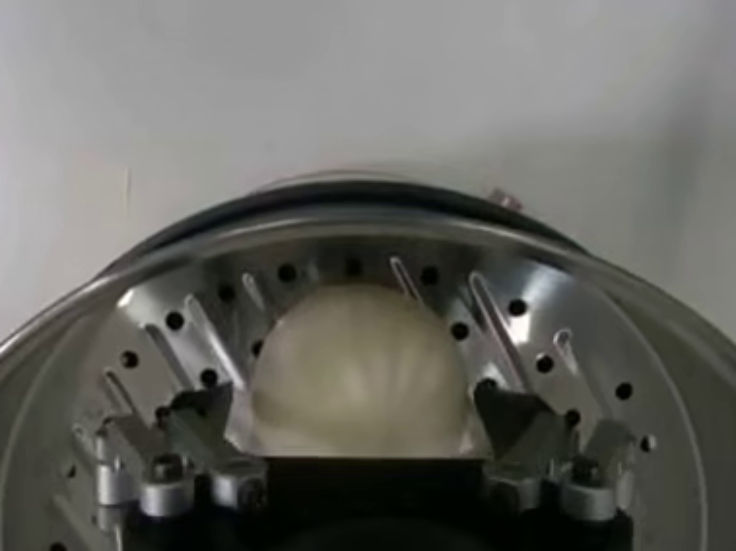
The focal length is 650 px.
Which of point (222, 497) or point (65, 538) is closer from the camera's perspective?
point (222, 497)

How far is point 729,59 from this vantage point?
0.380 meters

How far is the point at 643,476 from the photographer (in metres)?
0.261

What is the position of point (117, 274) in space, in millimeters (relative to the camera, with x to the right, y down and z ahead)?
(-73, 0, 184)

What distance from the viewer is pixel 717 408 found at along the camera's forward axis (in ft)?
0.781

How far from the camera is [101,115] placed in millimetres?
356

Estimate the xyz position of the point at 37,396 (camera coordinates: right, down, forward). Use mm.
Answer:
(-123, 45, 233)

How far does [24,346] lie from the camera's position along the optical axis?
0.534ft

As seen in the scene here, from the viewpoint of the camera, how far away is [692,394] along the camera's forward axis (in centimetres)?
24.5

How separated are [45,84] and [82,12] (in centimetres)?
4.6

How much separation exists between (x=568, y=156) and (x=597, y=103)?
3.4 centimetres

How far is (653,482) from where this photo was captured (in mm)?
261

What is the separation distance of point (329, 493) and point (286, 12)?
0.283 m

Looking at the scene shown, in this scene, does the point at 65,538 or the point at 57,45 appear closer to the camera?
the point at 65,538

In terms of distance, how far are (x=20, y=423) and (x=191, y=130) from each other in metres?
0.192

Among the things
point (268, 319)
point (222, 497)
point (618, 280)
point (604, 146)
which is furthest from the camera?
point (604, 146)

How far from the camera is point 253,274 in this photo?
233 mm

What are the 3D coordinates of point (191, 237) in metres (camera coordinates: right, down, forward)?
(-0.055, -0.012, 0.195)

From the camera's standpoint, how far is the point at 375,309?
23.9cm

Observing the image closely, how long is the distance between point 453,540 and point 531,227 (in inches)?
3.07

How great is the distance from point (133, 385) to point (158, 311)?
1.24 inches

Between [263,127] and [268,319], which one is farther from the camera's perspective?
[263,127]

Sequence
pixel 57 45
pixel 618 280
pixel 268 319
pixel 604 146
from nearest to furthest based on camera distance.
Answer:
pixel 618 280 → pixel 268 319 → pixel 57 45 → pixel 604 146
